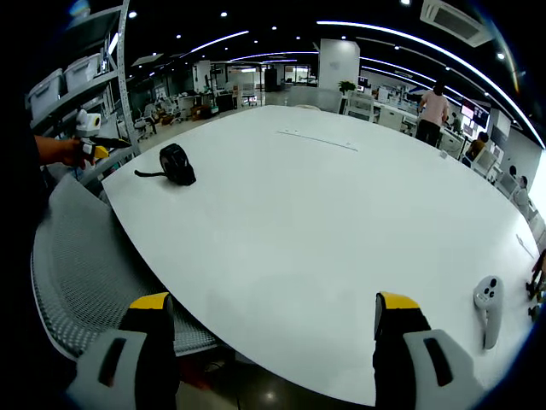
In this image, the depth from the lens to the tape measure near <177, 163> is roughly 33.9 cm.
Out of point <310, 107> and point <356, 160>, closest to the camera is point <356, 160>.
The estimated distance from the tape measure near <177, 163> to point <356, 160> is 46.2 cm.
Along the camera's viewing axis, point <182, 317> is 16.9 cm out.
